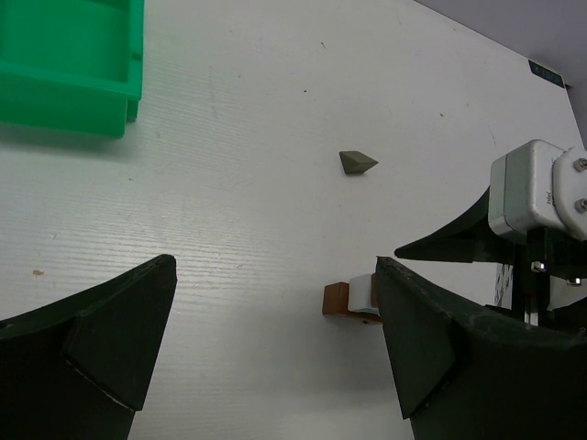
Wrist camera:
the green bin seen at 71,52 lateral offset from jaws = left: 193 millimeters
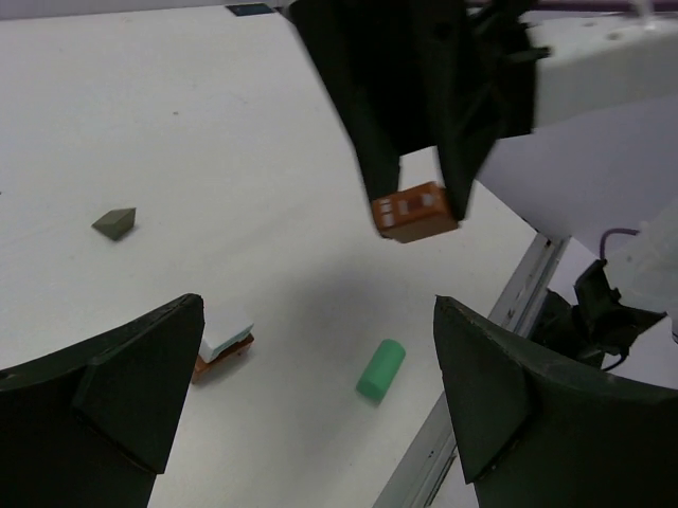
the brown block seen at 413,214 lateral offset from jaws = right: 39 millimeters
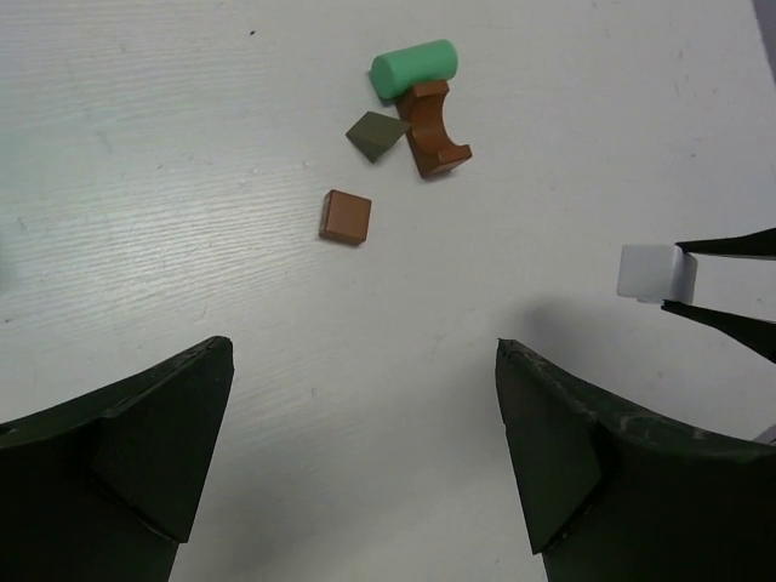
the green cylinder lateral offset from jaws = right: 41 millimeters
